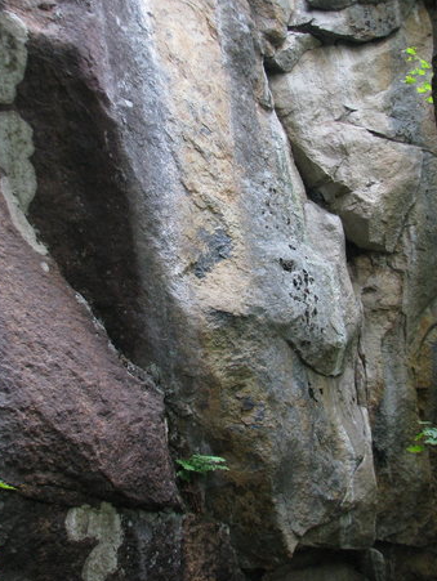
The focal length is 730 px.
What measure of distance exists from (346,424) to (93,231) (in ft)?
7.44

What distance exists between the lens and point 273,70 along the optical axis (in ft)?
21.4

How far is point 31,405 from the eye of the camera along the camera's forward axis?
352 centimetres

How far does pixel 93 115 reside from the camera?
4.13m

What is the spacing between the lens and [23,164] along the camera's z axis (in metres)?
4.06

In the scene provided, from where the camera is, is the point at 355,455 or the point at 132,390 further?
the point at 355,455

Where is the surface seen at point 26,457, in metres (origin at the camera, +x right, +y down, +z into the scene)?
(-0.91, 0.79, 3.45)

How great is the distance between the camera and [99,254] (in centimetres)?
414

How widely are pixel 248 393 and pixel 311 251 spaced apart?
1.36 m

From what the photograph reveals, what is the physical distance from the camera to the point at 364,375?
594 cm

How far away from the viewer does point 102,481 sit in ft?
12.0

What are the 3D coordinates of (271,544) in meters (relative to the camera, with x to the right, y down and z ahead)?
(0.31, 1.50, 4.37)

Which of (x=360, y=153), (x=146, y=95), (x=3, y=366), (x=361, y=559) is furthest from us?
(x=360, y=153)

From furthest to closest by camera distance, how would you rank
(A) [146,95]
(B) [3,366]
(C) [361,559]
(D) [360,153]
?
(D) [360,153]
(C) [361,559]
(A) [146,95]
(B) [3,366]

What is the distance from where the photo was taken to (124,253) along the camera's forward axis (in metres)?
4.15

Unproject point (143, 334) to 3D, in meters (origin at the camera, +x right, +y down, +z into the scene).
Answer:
(-0.43, 0.25, 4.14)

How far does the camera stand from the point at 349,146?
20.9 ft

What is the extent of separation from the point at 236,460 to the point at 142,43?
2.65 m

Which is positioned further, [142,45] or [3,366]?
[142,45]

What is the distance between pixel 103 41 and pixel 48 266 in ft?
4.64

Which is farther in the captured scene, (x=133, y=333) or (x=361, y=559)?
(x=361, y=559)

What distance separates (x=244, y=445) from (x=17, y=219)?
71.8 inches

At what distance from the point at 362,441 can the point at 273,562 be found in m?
1.20
